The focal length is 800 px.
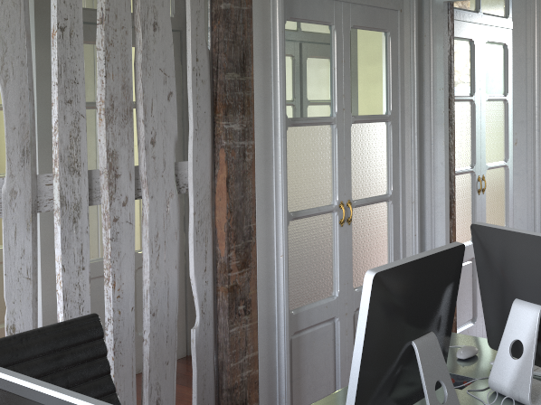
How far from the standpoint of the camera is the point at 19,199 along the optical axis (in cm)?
243

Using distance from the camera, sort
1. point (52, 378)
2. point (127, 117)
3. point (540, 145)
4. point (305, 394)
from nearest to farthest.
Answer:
point (52, 378) → point (127, 117) → point (305, 394) → point (540, 145)

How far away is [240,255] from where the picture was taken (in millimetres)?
3179

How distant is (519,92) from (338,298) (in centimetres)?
136

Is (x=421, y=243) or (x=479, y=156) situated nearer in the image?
(x=421, y=243)

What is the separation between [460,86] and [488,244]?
2.47 meters

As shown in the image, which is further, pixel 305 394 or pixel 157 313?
pixel 305 394

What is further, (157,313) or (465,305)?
(465,305)

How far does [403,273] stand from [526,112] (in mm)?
2294

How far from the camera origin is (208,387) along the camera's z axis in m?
3.15

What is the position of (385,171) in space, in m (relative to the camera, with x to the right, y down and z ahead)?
(0.60, -0.16, 4.14)

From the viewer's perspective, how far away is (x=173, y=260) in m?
2.95

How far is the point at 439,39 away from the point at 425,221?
0.98 metres

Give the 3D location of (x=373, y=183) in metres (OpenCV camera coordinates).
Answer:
(0.52, -0.10, 4.05)

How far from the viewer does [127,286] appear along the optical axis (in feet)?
9.14

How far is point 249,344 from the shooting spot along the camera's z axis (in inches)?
128

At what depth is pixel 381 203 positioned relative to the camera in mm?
4121

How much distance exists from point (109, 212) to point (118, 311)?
34 cm

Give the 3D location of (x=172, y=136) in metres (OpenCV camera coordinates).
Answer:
(-0.36, -0.24, 2.91)

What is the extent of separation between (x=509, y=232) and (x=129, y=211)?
1.25 metres

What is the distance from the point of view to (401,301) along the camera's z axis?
1.94 m

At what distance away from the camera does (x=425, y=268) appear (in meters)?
2.02

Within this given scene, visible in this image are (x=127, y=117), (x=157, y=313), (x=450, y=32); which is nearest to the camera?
(x=127, y=117)
